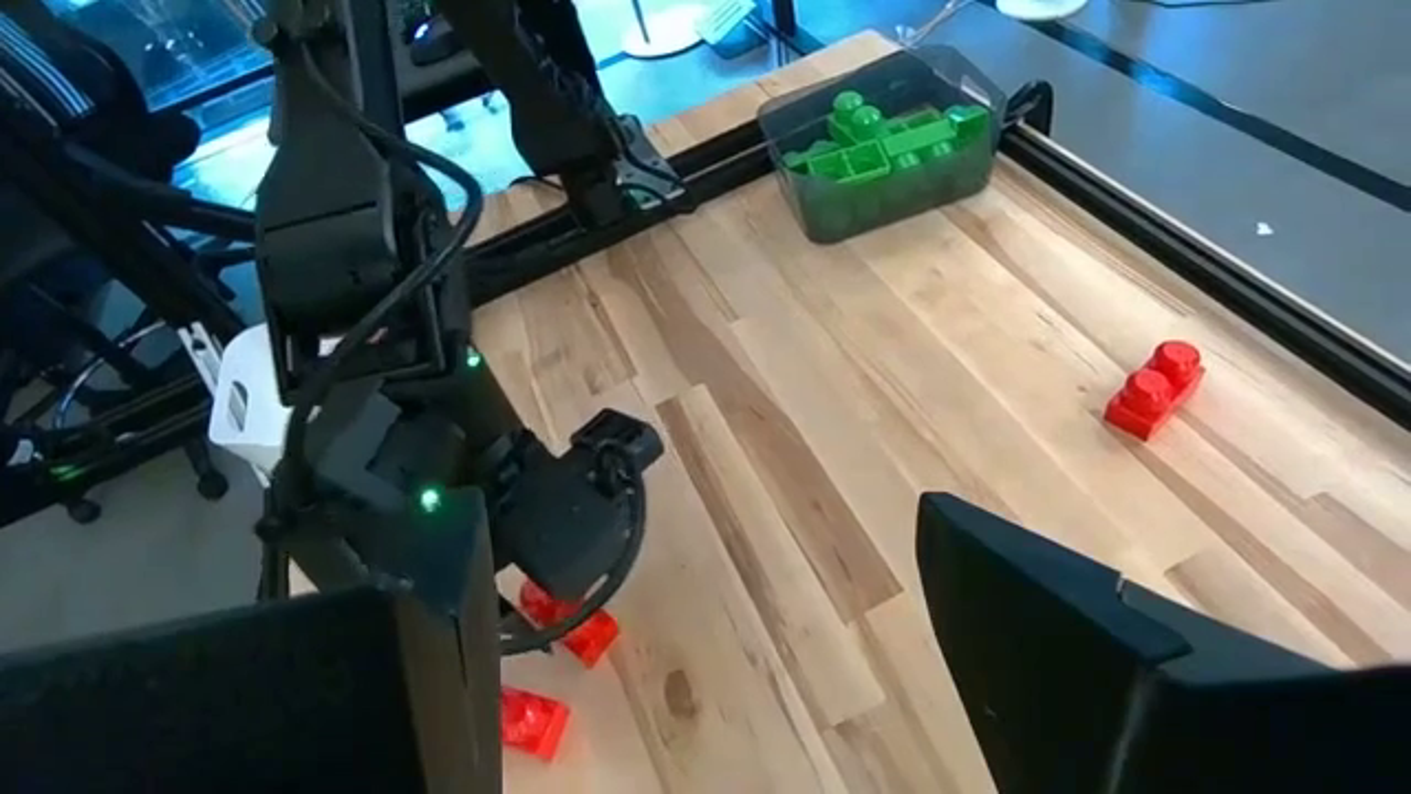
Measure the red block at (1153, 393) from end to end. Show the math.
Real size ≈ 6.9 cm
Opposite edges: (1120, 429), (1195, 348)
Size in the image = √((1195 − 1120)² + (429 − 348)²) = 110 px
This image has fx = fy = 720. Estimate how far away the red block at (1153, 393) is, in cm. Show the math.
Distance = focal length × real size / size in the image = 720 × 6.9 / 110 = 45.2 cm
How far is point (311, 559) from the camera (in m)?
0.278
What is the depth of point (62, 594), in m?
1.716
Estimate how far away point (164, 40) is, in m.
2.552
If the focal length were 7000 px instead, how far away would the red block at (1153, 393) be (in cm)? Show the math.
Distance = focal length × real size / size in the image = 7000 × 6.9 / 110 = 439.1 cm
